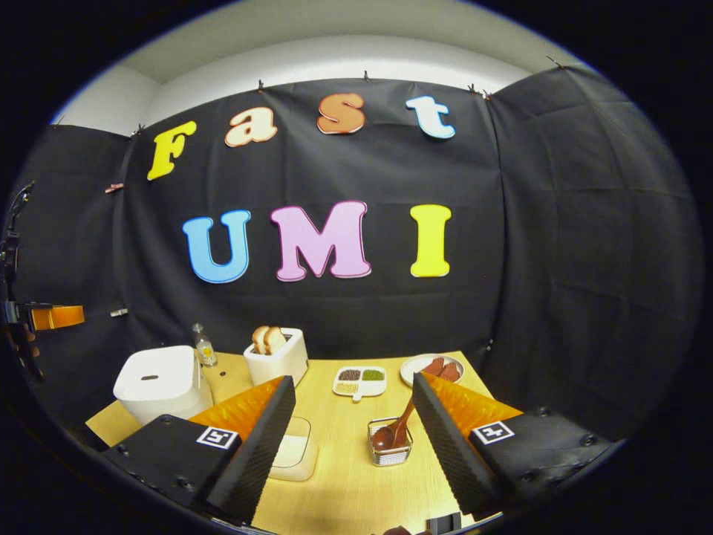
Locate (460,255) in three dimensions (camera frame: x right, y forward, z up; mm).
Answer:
(438, 942, 57)

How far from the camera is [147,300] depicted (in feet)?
2.489

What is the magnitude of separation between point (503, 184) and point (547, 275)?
534mm

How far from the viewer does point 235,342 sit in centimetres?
89.7

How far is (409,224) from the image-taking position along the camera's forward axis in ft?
2.972

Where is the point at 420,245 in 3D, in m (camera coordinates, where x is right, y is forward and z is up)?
(0.252, 0.920, 0.099)

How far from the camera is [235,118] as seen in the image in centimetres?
76.7

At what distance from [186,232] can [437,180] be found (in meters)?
1.081

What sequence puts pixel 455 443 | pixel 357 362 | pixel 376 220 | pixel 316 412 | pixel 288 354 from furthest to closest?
1. pixel 376 220
2. pixel 357 362
3. pixel 288 354
4. pixel 316 412
5. pixel 455 443

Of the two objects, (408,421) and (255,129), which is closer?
(408,421)

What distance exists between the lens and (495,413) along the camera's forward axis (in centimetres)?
7.6

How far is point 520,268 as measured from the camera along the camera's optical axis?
0.879 metres

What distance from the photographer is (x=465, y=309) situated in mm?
974

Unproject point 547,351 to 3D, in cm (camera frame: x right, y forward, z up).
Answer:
(77.8, 67.4, -37.7)

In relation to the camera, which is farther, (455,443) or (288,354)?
(288,354)

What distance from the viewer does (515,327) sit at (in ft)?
2.861

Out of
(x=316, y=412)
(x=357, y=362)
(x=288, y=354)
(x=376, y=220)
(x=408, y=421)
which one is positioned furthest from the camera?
(x=376, y=220)

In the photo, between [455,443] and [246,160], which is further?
[246,160]

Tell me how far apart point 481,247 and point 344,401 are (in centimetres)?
87.4

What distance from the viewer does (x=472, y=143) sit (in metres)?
0.896

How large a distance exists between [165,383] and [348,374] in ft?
1.815

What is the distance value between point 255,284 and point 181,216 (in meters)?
0.482

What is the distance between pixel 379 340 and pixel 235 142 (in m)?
1.143
